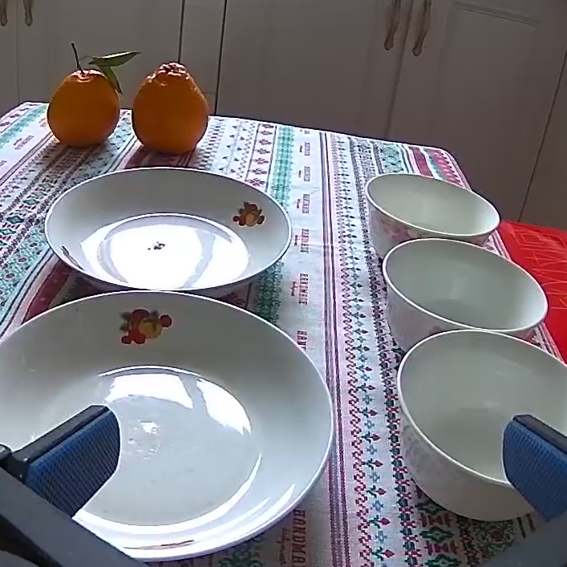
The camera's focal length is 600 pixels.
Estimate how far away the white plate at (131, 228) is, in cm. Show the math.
Real span ≈ 18.2 cm
Edge pixels: (46, 220), (290, 238)
Span in the image = √((290 - 46)² + (238 - 220)²) = 245 px
Depth = focal length · real span / span in the image = 600 · 18.2 / 245 = 44.6 cm
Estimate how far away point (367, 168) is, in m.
0.655
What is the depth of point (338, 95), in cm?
125.3
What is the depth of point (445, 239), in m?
0.422
